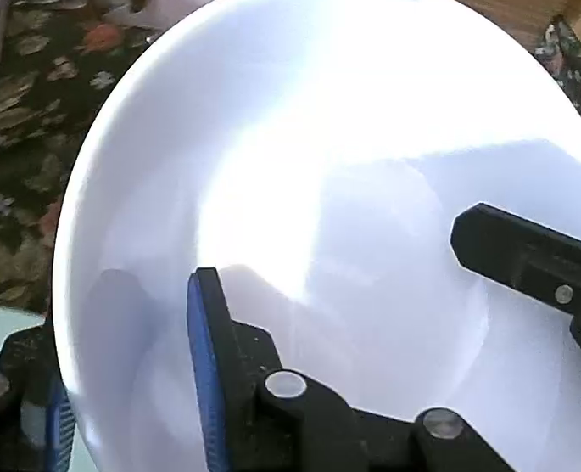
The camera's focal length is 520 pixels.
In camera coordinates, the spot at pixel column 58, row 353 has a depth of eighty millimetres.
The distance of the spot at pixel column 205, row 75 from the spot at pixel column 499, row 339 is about one hundred fifteen millimetres.
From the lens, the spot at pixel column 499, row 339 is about one hundred fifty millimetres away.
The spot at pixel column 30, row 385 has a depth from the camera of seventy-six millimetres.
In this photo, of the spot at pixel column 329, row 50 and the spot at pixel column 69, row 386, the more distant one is the spot at pixel column 329, row 50.
